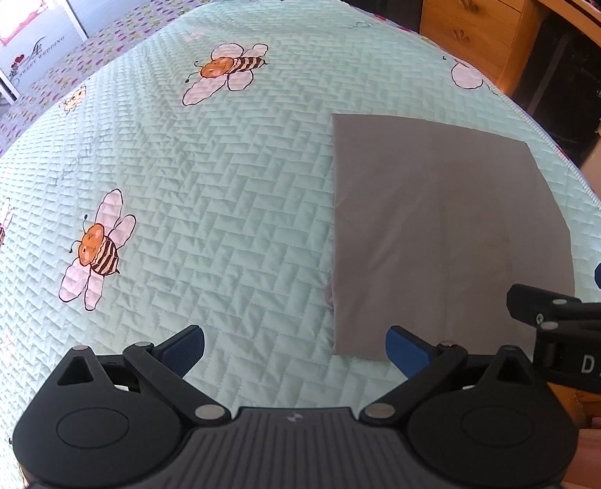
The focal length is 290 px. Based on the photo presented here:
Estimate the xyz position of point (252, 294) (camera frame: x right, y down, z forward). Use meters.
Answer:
(-0.040, 0.042, 0.235)

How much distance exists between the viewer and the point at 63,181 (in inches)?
13.37

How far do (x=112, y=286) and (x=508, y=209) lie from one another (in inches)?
15.68

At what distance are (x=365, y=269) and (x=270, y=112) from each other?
22.6cm

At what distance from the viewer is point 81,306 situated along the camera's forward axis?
0.25 metres

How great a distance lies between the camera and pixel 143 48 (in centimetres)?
50.7

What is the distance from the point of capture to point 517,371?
0.225 ft

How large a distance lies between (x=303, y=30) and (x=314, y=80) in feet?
0.58

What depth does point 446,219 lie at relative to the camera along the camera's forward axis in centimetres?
21.9

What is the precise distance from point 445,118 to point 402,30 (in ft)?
0.82

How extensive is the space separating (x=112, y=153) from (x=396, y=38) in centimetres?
48.3

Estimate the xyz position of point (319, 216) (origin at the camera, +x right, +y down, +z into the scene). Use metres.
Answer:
(0.017, -0.025, 0.260)

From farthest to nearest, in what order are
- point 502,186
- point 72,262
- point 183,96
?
point 183,96 → point 72,262 → point 502,186

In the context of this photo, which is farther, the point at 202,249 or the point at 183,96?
the point at 183,96

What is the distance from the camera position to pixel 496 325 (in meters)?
0.18

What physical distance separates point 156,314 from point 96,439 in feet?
0.71

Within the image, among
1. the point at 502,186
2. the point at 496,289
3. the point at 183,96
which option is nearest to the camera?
the point at 496,289

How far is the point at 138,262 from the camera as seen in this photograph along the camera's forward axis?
0.856 ft

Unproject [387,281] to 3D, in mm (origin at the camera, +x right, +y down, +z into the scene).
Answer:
(66, 27, 211)

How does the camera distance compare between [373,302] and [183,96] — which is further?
[183,96]

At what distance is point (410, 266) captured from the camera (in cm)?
21.1

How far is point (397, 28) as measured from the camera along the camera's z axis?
0.39 meters

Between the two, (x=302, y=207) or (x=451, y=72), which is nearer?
(x=302, y=207)
